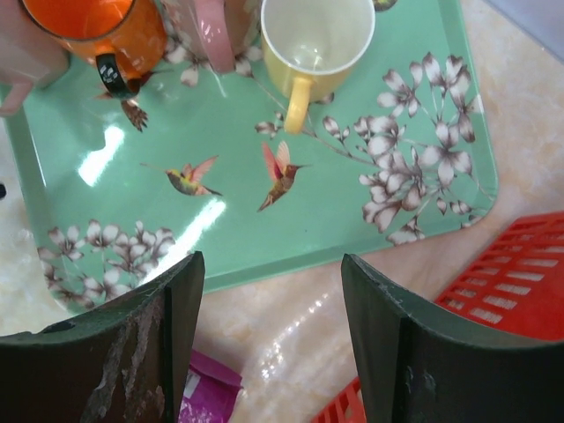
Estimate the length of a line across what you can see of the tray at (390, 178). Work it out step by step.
Physical size ≈ 45.6 cm
Edge pixels: (25, 198), (482, 112)
Size in the image = √((482 − 25)² + (198 − 112)²) = 465 px
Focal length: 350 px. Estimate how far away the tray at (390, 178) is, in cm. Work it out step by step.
Distance = focal length × physical size / size in the image = 350 × 45.6 / 465 = 34.3 cm
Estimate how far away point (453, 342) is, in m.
0.06
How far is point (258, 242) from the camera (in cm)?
34.3
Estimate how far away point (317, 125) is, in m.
0.34
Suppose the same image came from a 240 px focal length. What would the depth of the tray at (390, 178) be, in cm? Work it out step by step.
Distance = focal length × physical size / size in the image = 240 × 45.6 / 465 = 23.5 cm
